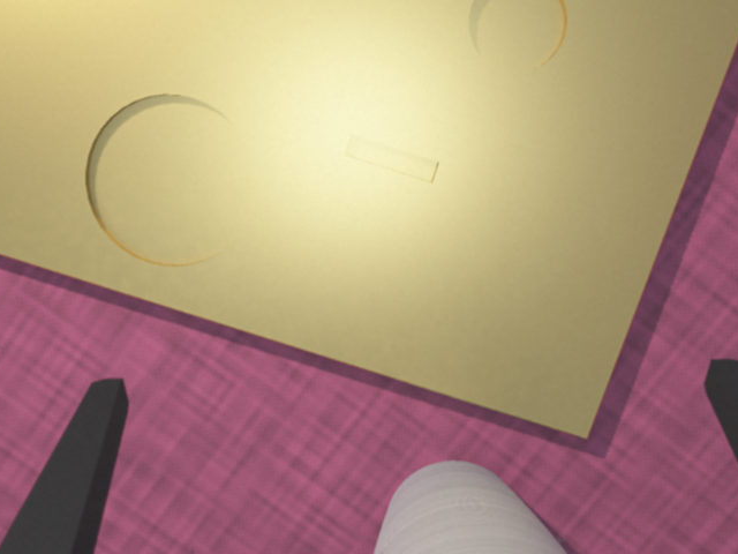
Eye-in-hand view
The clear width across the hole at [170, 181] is 4.6cm.
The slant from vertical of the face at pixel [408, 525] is 7°.
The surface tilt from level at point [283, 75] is 0°.
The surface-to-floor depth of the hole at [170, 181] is 0.3cm.
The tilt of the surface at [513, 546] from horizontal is 86°.
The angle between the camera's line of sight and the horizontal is 81°.
